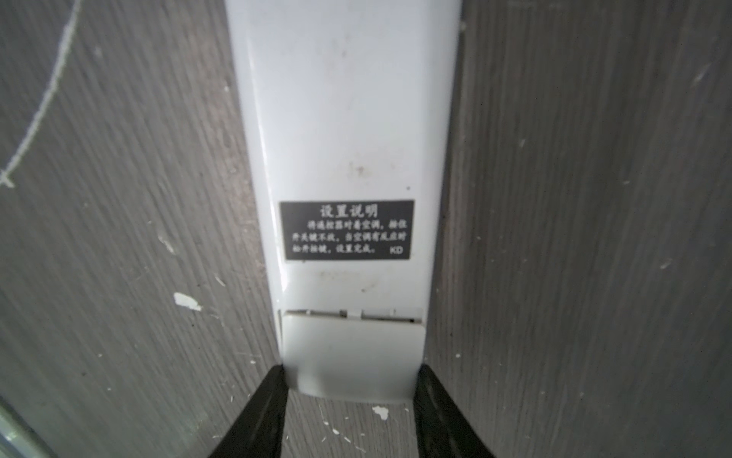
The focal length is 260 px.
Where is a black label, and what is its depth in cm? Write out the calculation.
Pixel: (331, 231)
Edge pixels: (283, 231), (411, 230)
Size in pixels = sqrt((411 - 283)**2 + (231 - 230)**2) = 128 px
Real size ~ 3.5 cm
Distance = focal length * real size / size in pixels = 260 * 3.5 / 128 = 7.1 cm
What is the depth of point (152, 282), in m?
0.10
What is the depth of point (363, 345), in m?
0.08
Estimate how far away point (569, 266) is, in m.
0.10
